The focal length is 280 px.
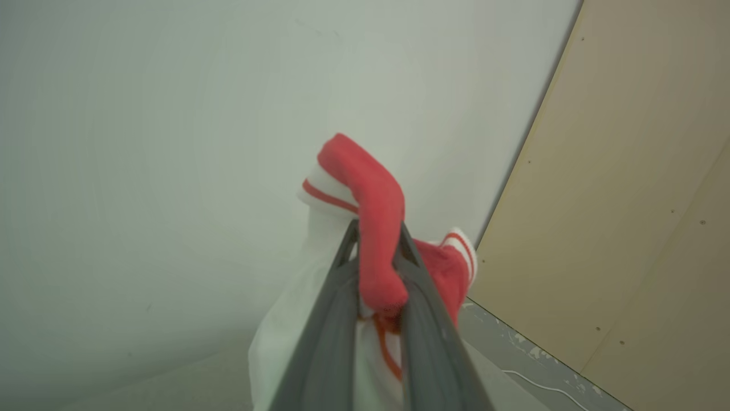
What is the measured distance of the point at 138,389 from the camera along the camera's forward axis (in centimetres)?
33.0

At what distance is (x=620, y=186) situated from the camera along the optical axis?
0.710 metres

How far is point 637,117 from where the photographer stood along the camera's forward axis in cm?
67.7

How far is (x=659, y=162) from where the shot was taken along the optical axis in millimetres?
656

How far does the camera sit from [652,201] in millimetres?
669

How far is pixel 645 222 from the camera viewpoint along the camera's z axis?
26.73 inches

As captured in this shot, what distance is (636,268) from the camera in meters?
0.694
